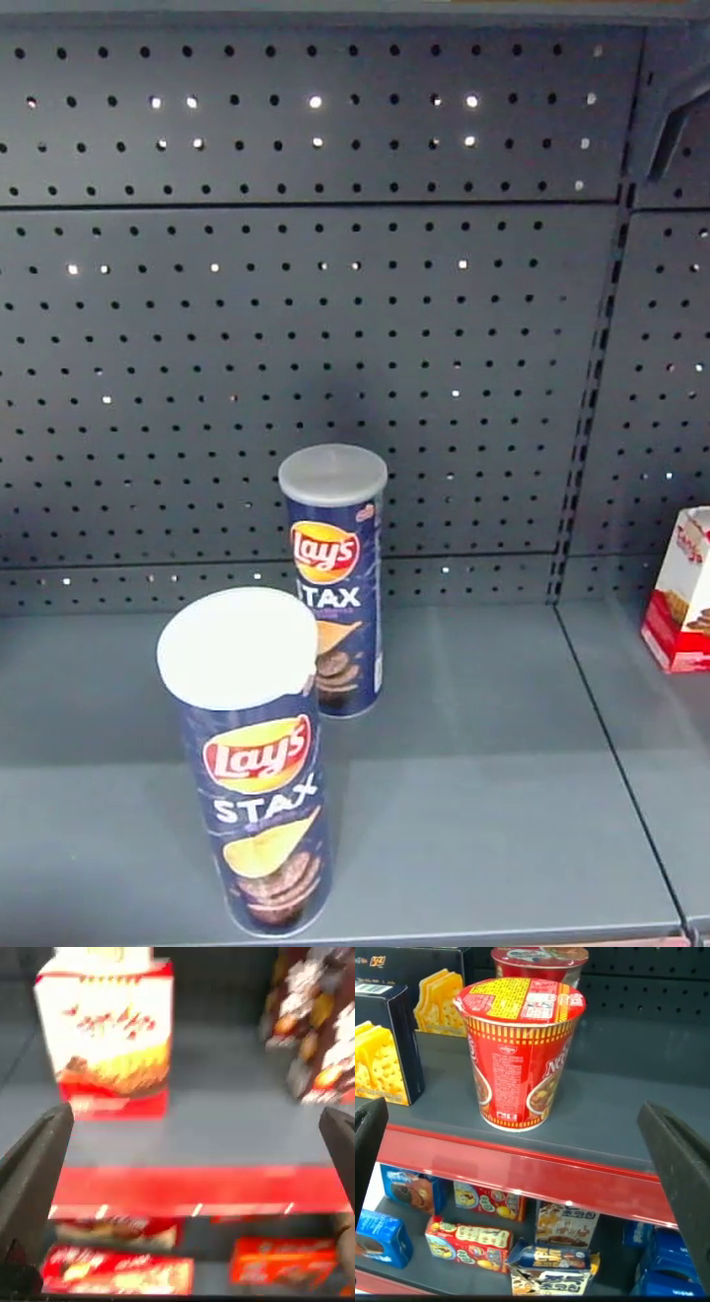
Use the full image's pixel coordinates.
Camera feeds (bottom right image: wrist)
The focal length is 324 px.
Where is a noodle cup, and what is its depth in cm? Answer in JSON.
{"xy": [522, 1050], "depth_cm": 21.1}
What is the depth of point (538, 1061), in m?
0.218
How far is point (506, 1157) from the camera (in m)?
0.259
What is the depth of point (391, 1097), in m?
0.294
